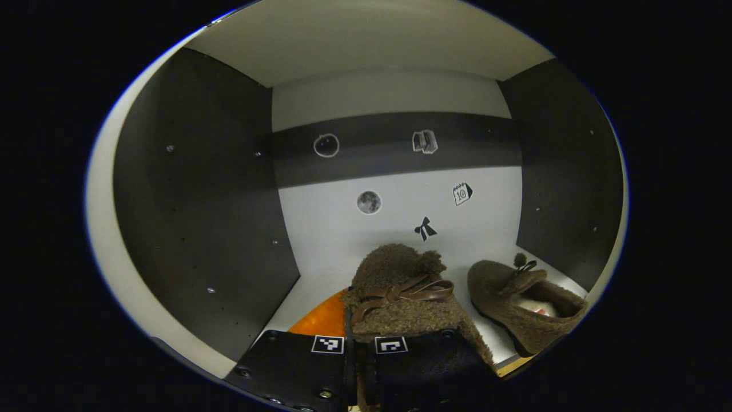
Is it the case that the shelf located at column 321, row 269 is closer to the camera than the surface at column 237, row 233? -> No
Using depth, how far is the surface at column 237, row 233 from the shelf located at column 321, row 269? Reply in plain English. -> Roughly 19.6 centimeters.
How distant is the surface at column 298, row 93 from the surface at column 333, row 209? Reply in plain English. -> Roughly 25.8 centimeters in a straight line.
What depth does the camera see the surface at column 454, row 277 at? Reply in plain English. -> It's 28.9 centimeters away.
